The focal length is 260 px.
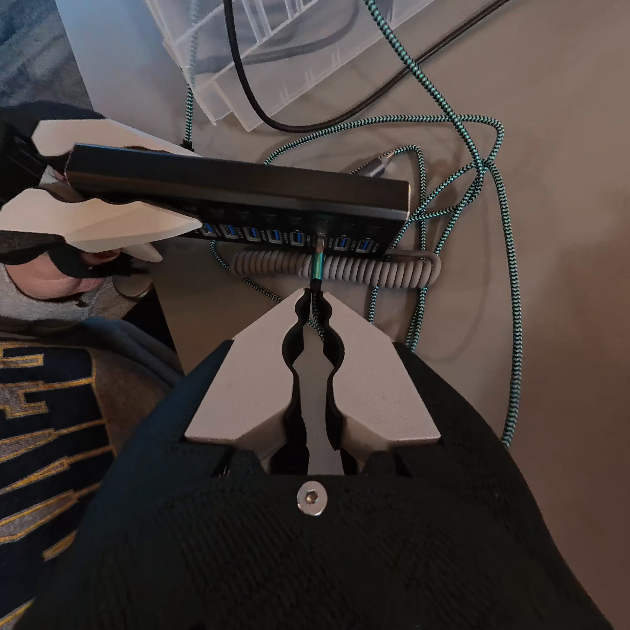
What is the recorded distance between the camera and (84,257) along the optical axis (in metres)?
0.160

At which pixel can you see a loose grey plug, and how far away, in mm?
(375,166), 180 mm

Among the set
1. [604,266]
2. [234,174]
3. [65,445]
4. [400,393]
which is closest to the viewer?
[400,393]

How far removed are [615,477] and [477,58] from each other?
27.2 cm

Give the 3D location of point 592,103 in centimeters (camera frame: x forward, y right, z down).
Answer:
(16.5, 17.3, -13.2)

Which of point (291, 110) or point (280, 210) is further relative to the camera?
point (291, 110)

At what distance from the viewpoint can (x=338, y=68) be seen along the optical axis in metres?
0.208

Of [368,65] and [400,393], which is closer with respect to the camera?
[400,393]

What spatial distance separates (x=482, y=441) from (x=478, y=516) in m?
0.020

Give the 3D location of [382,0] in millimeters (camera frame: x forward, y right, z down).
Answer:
(181, 46, -215)

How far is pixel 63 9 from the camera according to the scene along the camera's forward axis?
0.983 feet

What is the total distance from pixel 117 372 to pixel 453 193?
0.324 meters

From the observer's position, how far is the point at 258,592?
0.040m

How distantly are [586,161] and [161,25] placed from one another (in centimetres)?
27.0

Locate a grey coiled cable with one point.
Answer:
(340, 269)

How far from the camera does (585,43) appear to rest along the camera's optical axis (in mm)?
170

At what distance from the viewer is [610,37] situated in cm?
16.7

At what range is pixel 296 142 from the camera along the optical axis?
0.200m

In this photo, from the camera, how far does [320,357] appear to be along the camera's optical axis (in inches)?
7.23

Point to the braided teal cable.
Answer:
(512,273)
